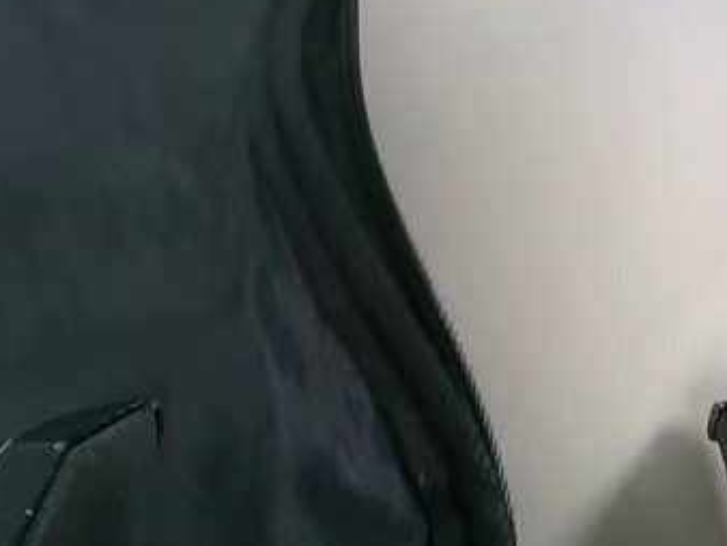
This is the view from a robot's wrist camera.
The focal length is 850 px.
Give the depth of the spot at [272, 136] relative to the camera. 0.142 m
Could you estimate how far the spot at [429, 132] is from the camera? 0.142 m
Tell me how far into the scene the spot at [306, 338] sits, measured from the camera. 0.121 m
